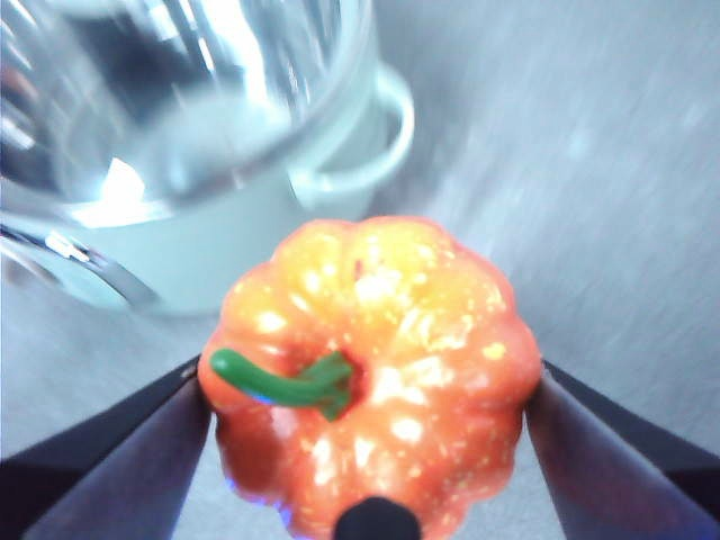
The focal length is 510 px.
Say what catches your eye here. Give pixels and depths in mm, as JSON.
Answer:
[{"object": "glossy ribbed pumpkin", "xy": [378, 389], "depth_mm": 102}]

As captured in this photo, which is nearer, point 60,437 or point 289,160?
point 60,437

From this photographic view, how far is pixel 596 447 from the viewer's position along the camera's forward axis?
0.098 meters

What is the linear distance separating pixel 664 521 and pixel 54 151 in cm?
37.0

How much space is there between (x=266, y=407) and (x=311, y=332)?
0.018 metres

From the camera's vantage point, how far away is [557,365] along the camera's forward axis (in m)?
0.317

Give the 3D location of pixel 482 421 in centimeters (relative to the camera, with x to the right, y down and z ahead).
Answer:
(2.2, 3.0, 10.0)

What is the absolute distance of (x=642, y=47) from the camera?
0.412 m

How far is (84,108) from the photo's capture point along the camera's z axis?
0.361m

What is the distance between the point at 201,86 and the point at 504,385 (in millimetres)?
359

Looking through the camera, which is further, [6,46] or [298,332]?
[6,46]

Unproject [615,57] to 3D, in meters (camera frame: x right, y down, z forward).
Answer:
(0.198, -0.169, 0.409)

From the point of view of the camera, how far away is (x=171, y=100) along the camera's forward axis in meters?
0.384

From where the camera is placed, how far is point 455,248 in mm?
116

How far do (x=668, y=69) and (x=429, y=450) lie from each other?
427mm

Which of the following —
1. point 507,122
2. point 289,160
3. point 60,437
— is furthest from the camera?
point 507,122

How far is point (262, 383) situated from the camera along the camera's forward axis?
0.089 m

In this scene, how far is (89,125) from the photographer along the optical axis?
0.359 metres
